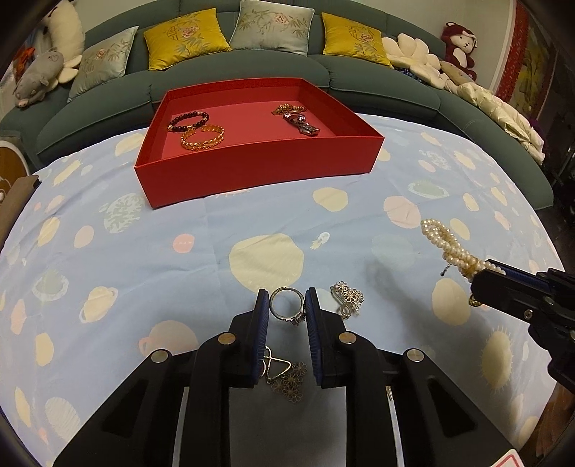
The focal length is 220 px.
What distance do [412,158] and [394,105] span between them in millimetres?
794

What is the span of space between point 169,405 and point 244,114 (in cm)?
36.0

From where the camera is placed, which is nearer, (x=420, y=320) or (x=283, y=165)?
(x=420, y=320)

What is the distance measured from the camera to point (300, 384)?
114 mm

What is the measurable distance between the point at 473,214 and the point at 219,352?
1.069 ft

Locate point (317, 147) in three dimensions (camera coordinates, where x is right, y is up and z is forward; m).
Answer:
(0.025, 0.084, 0.186)

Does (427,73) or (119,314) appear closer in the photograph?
(119,314)

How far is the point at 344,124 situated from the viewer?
25.5cm

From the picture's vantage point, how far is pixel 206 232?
0.561 feet

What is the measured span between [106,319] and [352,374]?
168 mm

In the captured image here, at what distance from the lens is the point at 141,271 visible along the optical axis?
0.474 feet

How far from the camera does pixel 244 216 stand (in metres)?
0.183

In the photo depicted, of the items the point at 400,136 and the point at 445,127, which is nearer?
the point at 400,136

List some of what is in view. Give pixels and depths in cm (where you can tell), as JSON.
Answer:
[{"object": "gold bracelet", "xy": [202, 138]}, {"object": "silver ring", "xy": [286, 306]}, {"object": "dark bead bracelet", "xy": [188, 120]}, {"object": "green sofa", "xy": [108, 108]}, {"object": "red tray", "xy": [252, 169], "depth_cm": 18.6}]

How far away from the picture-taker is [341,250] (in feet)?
0.565

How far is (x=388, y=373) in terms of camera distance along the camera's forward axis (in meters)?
0.062

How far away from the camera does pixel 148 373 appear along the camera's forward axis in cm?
5.4

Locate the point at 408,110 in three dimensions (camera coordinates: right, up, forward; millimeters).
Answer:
(586, 642, 837)
